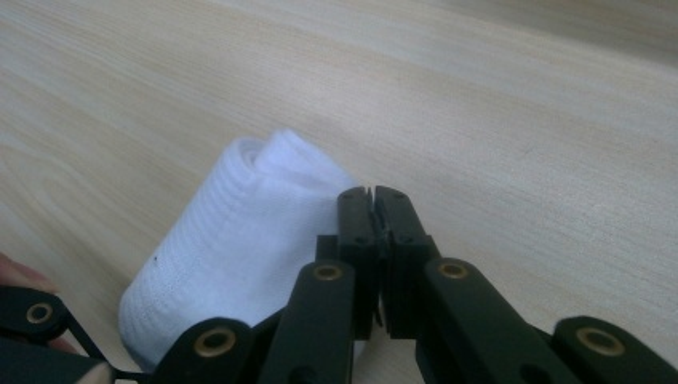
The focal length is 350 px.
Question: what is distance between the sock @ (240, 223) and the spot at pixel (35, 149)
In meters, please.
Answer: Estimated: 0.179 m.

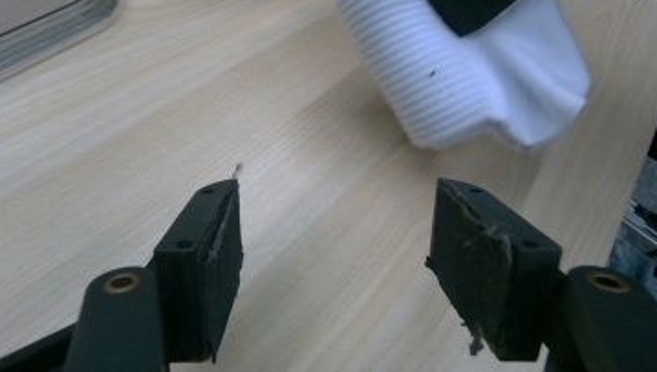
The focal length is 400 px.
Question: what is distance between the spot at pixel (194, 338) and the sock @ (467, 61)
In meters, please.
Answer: Estimated: 0.134 m.

